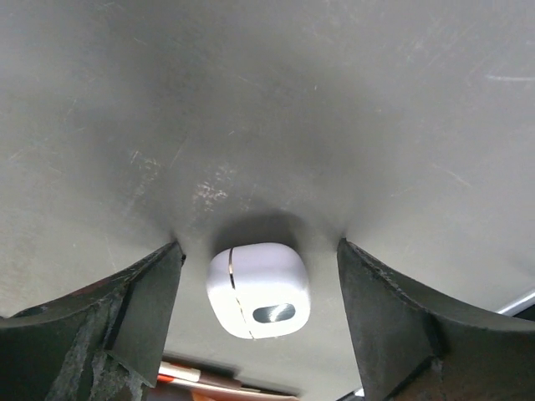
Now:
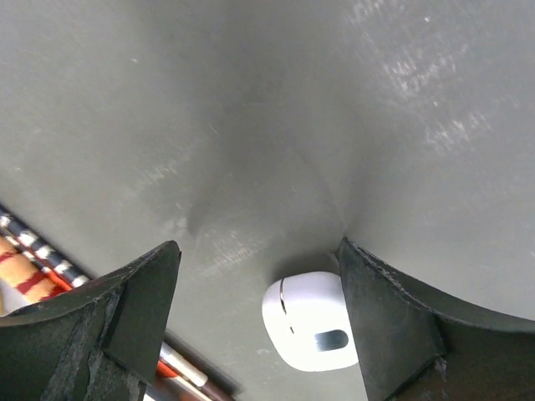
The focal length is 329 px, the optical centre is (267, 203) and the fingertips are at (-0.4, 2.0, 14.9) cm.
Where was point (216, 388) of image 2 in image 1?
[213, 377]
